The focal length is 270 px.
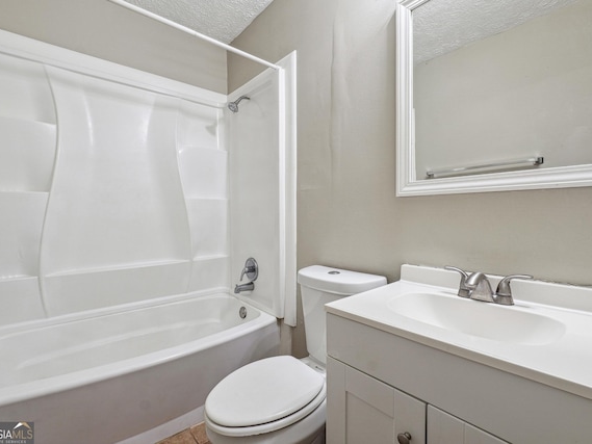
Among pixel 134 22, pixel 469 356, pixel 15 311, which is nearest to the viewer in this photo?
pixel 469 356

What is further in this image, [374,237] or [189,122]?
[189,122]

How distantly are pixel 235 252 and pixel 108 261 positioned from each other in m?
0.83

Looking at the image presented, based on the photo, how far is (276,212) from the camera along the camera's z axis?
5.53 ft

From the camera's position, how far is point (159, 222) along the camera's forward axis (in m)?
1.97

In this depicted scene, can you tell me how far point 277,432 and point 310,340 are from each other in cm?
44

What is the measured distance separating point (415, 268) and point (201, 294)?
1626 millimetres

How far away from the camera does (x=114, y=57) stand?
1.81 m

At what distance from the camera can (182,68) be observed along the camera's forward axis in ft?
6.82

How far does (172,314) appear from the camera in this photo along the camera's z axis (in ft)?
6.38

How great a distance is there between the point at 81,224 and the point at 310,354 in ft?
5.10

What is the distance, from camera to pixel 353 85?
1.29m

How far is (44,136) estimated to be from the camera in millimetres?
1572

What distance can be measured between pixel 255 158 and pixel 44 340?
1.61m

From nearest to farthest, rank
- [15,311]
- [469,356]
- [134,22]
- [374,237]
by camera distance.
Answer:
[469,356], [374,237], [15,311], [134,22]

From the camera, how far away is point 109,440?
1178mm

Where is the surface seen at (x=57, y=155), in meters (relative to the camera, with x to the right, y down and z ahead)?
(-1.36, -0.38, 1.59)

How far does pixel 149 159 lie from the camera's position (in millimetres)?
1918

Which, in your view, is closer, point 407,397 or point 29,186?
point 407,397

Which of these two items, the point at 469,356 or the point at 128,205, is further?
the point at 128,205

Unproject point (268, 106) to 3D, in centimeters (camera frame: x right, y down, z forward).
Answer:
(-17, -75, 179)

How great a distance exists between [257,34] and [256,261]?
1560 mm

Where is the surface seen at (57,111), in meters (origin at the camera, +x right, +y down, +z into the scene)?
(-1.36, -0.63, 1.59)
